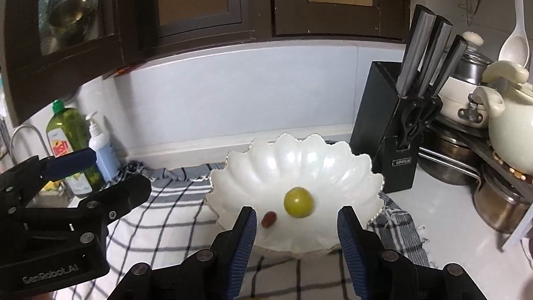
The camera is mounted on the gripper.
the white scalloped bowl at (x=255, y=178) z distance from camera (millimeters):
433
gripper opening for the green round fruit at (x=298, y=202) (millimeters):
47
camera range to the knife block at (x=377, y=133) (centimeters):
37
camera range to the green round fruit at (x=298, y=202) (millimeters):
340
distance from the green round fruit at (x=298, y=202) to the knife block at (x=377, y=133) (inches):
7
